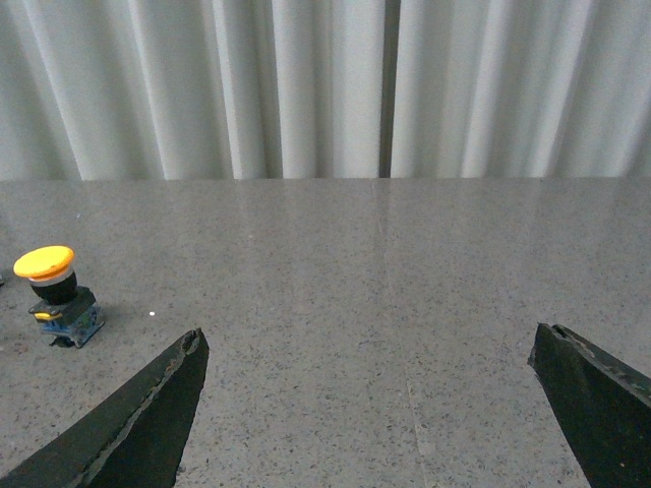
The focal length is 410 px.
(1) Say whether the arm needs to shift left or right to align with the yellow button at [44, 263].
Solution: Left
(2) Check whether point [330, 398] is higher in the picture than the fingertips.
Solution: No
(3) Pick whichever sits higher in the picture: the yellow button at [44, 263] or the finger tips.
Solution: The yellow button at [44, 263]
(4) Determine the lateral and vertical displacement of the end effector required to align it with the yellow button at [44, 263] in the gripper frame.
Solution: 0.217 meters to the left and 0.089 meters down
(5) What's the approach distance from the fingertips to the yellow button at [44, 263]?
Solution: 0.175 meters
